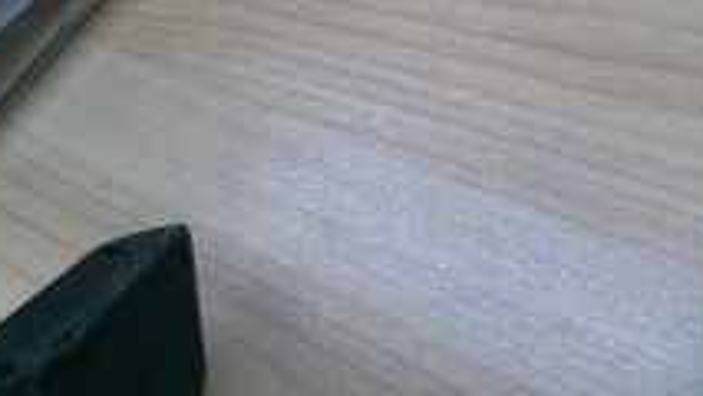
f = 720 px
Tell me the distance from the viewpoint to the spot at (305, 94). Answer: 0.125 m
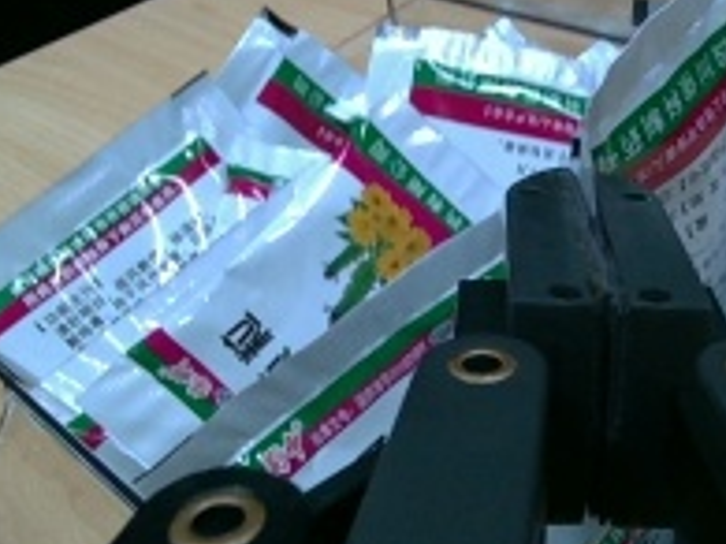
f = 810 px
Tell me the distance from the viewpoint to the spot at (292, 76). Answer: 0.199 m
